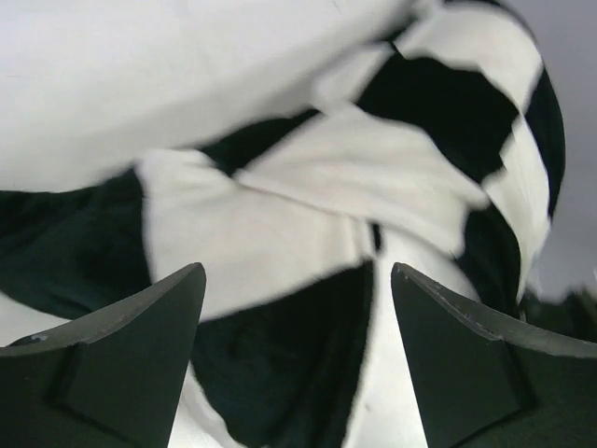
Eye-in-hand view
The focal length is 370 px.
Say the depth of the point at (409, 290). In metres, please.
0.13 m
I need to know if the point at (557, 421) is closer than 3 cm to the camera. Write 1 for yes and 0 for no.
0
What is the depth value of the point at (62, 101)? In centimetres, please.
28 cm
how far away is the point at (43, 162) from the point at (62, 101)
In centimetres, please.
5 cm
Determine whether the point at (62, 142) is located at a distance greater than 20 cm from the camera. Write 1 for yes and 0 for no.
1
